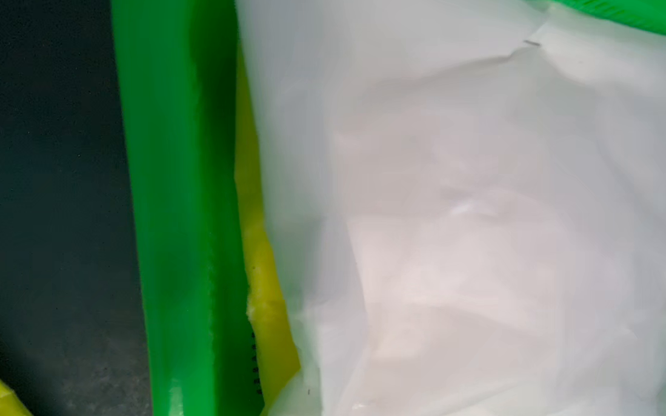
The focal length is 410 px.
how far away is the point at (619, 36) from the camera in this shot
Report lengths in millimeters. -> 184 millimeters
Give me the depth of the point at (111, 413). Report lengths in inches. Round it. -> 8 inches
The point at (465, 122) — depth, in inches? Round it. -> 6 inches
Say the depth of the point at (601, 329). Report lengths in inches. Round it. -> 8 inches
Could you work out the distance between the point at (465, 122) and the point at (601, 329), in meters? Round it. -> 0.14 meters
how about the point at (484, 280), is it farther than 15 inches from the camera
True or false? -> false
